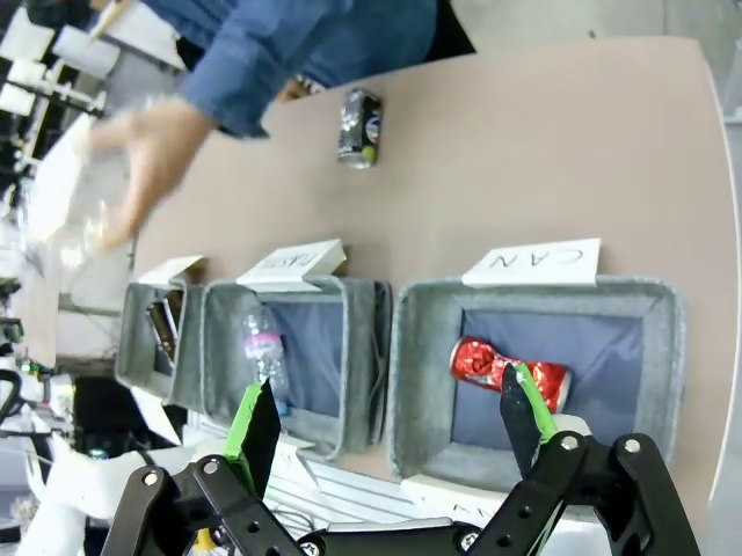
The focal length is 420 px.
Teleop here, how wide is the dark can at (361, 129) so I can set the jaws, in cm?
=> 6.0 centimeters
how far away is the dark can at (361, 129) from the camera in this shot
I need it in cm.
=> 57.7 centimeters
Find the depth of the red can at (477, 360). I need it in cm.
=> 42.8 centimeters
